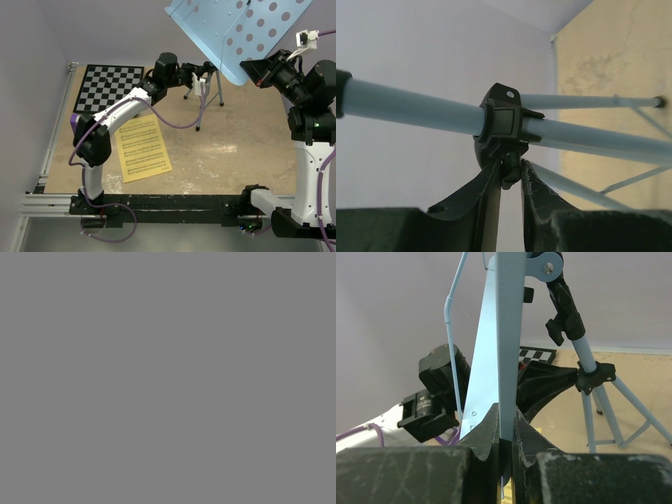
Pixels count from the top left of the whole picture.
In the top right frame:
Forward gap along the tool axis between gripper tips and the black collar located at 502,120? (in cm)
The black collar located at 502,120 is 0.8 centimeters ahead.
